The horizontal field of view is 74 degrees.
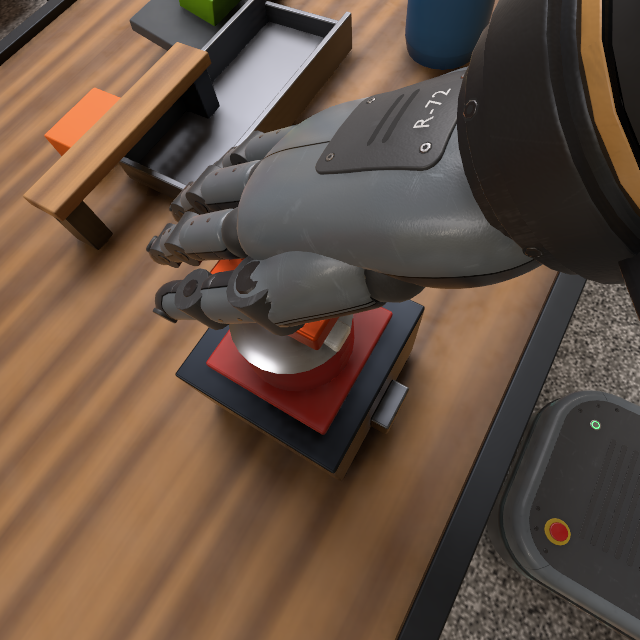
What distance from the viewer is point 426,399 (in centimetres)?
36.3

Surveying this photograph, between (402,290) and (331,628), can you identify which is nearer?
(402,290)

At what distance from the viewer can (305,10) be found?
59.3cm

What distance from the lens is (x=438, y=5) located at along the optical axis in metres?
0.455

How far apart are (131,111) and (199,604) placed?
1.484ft

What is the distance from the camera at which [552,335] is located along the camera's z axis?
363 millimetres

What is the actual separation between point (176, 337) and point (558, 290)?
1.161ft

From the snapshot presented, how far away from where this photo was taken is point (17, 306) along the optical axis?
0.440 metres

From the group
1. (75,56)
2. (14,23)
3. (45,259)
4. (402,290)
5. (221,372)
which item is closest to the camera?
(402,290)

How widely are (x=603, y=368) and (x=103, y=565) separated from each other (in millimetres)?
1293

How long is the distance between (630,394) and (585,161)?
1377 mm

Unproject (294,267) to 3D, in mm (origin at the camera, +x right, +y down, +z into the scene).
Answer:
(-8, -16, 127)

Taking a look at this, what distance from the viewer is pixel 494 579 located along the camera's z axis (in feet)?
3.342

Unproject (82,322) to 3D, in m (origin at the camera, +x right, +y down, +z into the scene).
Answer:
(-0.237, 0.002, 0.425)

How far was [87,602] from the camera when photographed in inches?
12.81

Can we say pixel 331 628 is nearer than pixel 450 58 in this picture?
Yes

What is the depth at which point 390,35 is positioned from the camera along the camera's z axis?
21.86 inches

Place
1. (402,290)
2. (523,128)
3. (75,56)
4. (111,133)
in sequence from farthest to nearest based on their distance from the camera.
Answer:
(75,56) > (111,133) > (402,290) > (523,128)

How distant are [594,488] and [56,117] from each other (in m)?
1.119

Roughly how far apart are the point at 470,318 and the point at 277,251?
0.978 feet

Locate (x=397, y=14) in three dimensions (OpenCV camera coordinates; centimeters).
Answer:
(10.4, -41.0, 57.1)

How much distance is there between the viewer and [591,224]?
2.69 inches

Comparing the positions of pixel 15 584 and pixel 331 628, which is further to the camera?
pixel 15 584
